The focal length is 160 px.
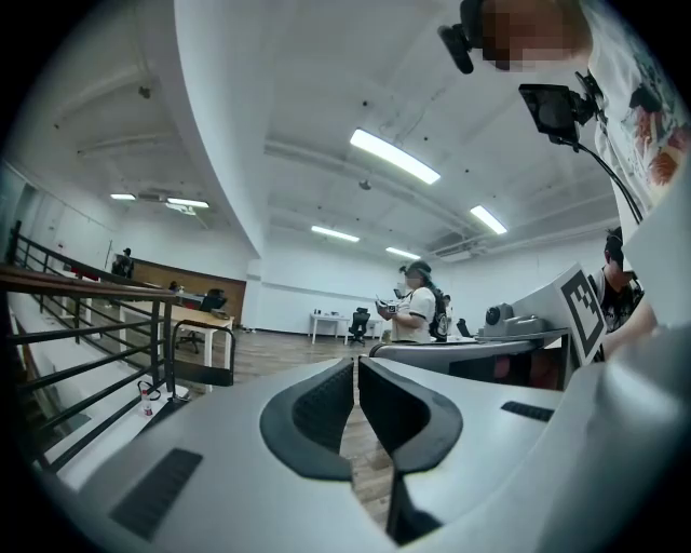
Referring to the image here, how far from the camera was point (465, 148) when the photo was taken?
5.740 ft

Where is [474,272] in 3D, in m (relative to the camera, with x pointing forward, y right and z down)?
(3.940, 3.502, -0.131)

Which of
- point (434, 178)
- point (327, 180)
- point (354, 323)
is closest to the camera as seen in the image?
point (434, 178)

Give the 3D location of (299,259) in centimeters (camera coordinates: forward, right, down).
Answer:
(471.1, -149.8, -52.4)

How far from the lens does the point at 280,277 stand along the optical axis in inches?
175.87

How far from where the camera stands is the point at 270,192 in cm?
321.9

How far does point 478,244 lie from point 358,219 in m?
3.08

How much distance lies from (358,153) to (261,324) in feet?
15.28

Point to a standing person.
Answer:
(412,308)

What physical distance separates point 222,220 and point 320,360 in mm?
4610

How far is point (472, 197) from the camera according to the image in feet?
8.71

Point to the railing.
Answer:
(76, 293)

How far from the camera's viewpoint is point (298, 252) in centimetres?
471.4

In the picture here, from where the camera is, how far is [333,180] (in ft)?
9.28

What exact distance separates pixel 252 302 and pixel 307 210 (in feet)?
9.35

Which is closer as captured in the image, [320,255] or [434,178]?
[434,178]

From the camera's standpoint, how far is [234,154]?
4.184ft

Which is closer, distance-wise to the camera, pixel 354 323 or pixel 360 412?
pixel 360 412

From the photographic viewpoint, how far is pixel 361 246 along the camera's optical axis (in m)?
5.25
